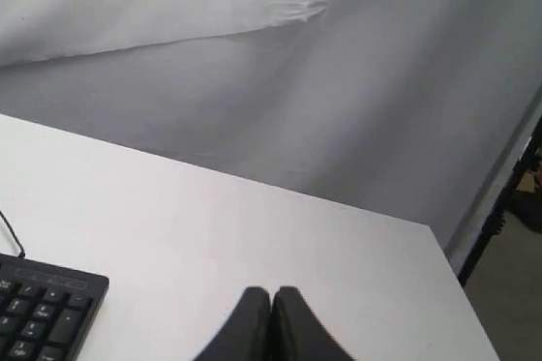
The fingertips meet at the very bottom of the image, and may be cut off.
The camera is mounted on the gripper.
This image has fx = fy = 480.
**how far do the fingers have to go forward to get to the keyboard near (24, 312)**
About 21.3 cm, forward only.

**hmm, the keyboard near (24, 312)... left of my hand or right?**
I'm going with left.

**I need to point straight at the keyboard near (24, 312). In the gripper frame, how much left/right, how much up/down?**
The gripper should go 17.8 cm to the left and 12.2 cm down.

